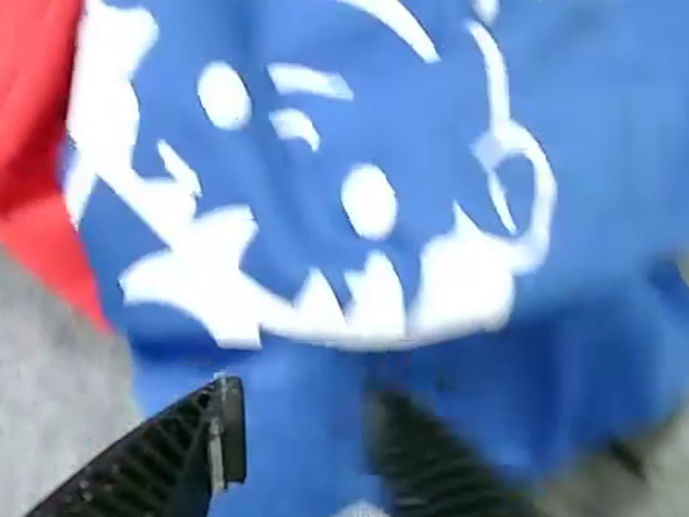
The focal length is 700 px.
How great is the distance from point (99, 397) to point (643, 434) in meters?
0.184

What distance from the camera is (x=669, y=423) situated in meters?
0.251

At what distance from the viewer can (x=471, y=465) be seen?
4.13 inches

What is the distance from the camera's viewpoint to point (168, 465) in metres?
0.103

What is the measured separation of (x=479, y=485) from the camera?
3.94 inches

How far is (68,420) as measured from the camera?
0.733 feet

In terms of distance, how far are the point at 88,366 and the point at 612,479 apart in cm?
18.0

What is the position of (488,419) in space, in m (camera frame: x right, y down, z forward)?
(0.045, 0.051, 0.225)

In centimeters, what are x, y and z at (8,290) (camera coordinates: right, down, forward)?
(-11.1, 1.0, 22.1)

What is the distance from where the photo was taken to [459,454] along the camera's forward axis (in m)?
0.108

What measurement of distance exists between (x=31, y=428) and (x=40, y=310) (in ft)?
0.130

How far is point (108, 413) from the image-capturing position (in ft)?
0.738

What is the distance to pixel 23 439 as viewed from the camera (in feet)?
0.728

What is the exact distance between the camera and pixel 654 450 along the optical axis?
0.248 m

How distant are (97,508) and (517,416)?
161 millimetres

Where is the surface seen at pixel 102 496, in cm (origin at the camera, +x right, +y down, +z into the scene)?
(-3.4, 3.3, 9.4)

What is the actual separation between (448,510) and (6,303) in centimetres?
17.9
